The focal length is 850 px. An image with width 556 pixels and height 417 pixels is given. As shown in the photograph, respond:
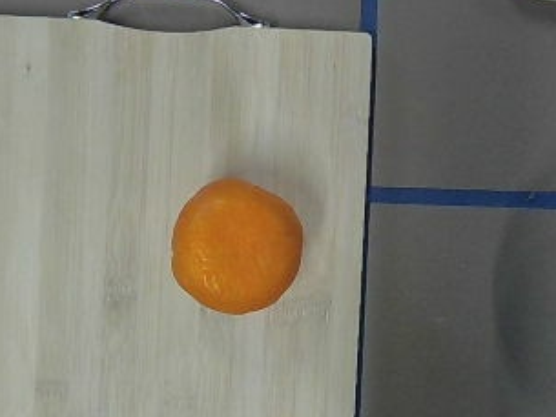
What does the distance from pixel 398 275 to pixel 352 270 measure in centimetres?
2.9

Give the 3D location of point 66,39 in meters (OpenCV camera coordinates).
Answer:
(-0.123, -0.099, 0.496)

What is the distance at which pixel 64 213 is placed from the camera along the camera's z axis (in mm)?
503

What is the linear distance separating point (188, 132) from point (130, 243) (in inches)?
2.91

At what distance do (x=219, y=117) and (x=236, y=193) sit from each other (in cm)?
6.8

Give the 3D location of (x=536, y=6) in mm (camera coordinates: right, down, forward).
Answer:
(152, -119, 488)

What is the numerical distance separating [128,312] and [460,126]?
0.225 m

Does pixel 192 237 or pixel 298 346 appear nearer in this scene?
pixel 192 237

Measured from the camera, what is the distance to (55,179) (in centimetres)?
50.2

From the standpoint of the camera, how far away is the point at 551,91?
0.492 m

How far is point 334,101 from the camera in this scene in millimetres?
492

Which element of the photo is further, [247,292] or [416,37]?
[416,37]

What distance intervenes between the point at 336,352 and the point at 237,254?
0.352 feet

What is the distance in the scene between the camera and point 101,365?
0.508m

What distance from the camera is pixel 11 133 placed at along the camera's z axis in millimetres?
501

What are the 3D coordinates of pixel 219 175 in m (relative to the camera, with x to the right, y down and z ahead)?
(-0.034, -0.019, 0.498)

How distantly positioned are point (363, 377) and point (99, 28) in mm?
260

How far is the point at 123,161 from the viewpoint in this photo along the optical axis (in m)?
0.499

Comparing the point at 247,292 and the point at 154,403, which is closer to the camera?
the point at 247,292

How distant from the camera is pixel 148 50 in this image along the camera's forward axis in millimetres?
494

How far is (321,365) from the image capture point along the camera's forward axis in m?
0.503
